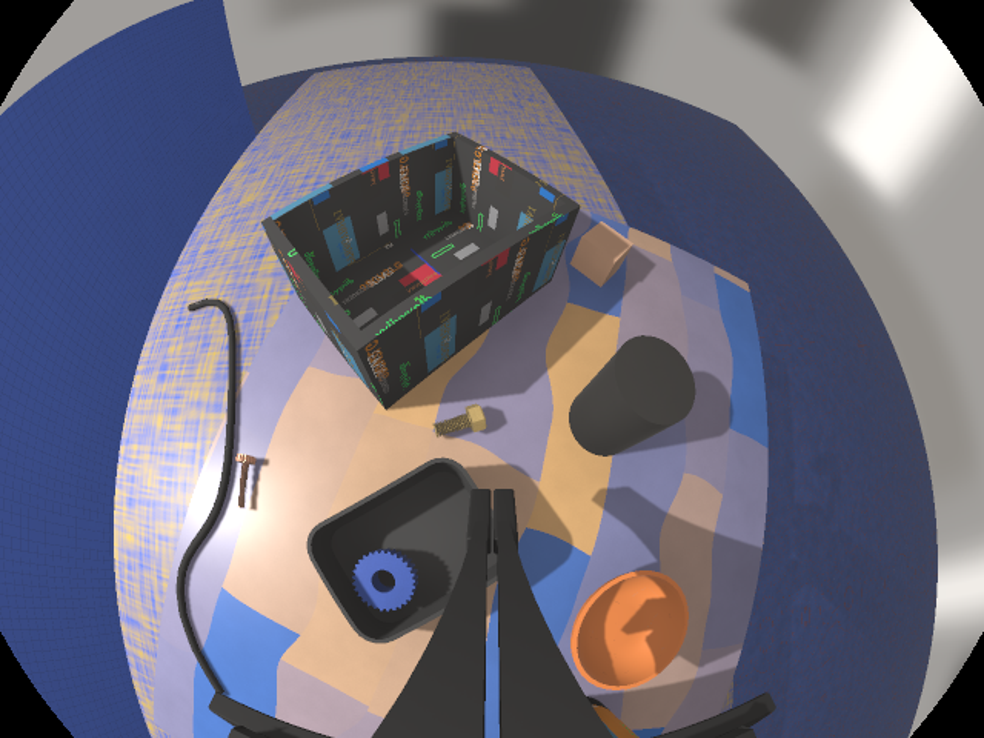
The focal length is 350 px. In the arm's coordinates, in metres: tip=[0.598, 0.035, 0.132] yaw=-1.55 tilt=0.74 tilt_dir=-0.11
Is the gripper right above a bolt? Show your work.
Bolt: pixel (462, 422)
Where the gripper would land if lowered straight down: (484, 501)
Error right in the image ≈ -0.012 m
Error up in the image ≈ 0.050 m
Image right, in the arm's axes = (cos(yaw), sin(yaw)) = (cos(-1.55), sin(-1.55)) = (0.021, -1.000)
Image up, in the arm's axes = (-sin(yaw), cos(yaw)) = (1.000, 0.021)
Move = error right × image right + error up × image up = -0.012 × (0.021, -1.000) + 0.050 × (1.000, 0.021) = (0.050, 0.013) m
Target = tip + move = (0.598, 0.035) + (0.050, 0.013) = (0.648, 0.048) m
Distance to move = √(0.050² + 0.013²) = 0.052 m
Lined up (within 0.02 m)? 0.052 ≥ 0.02, so no
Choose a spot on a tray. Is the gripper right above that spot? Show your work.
Tray: pixel (408, 531)
Where the gripper would land if lowered straight down: (484, 501)
Error right in the image ≈ -0.042 m
Error up in the image ≈ -0.018 m
Image right, in the arm's axes = (cos(yaw), sin(yaw)) = (cos(-1.55), sin(-1.55)) = (0.021, -1.000)
Image up, in the arm's axes = (-sin(yaw), cos(yaw)) = (1.000, 0.021)
Move = error right × image right + error up × image up = -0.042 × (0.021, -1.000) + (-0.018) × (1.000, 0.021) = (-0.019, 0.042) m
Target = tip + move = (0.598, 0.035) + (-0.019, 0.042) = (0.579, 0.077) m
Distance to move = √((-0.019)² + 0.042²) = 0.046 m
Lined up (within 0.02 m)? 0.046 ≥ 0.02, so no
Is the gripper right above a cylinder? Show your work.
Cylinder: pixel (632, 397)
Where the gripper would land if lowered straight down: (484, 501)
Error right in the image ≈ 0.071 m
Error up in the image ≈ 0.046 m
Image right, in the arm's axes = (cos(yaw), sin(yaw)) = (cos(-1.55), sin(-1.55)) = (0.021, -1.000)
Image up, in the arm's axes = (-sin(yaw), cos(yaw)) = (1.000, 0.021)
Move = error right × image right + error up × image up = 0.071 × (0.021, -1.000) + 0.046 × (1.000, 0.021) = (0.047, -0.070) m
Target = tip + move = (0.598, 0.035) + (0.047, -0.070) = (0.645, -0.035) m
Distance to move = √(0.047² + (-0.070)²) = 0.084 m
Lined up (within 0.02 m)? 0.084 ≥ 0.02, so no
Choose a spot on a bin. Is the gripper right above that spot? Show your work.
Bin: pixel (412, 243)
Where the gripper would land if lowered straight down: (484, 501)
Error right in the image ≈ -0.062 m
Error up in the image ≈ 0.210 m
Image right, in the arm's axes = (cos(yaw), sin(yaw)) = (cos(-1.55), sin(-1.55)) = (0.021, -1.000)
Image up, in the arm's axes = (-sin(yaw), cos(yaw)) = (1.000, 0.021)
Move = error right × image right + error up × image up = -0.062 × (0.021, -1.000) + 0.210 × (1.000, 0.021) = (0.209, 0.066) m
Target = tip + move = (0.598, 0.035) + (0.209, 0.066) = (0.807, 0.101) m
Distance to move = √(0.209² + 0.066²) = 0.219 m
Lined up (within 0.02 m)? 0.219 ≥ 0.02, so no
